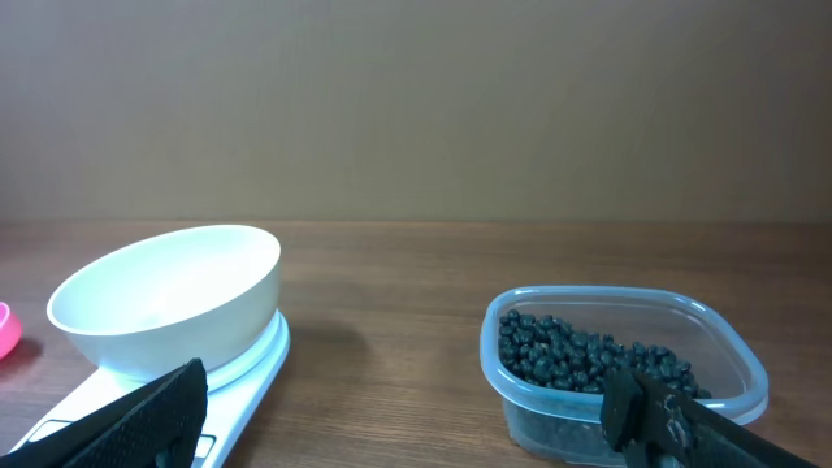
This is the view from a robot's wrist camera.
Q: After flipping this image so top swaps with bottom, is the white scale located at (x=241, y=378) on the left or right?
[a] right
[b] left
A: b
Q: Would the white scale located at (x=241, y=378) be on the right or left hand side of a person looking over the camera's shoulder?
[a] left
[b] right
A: a
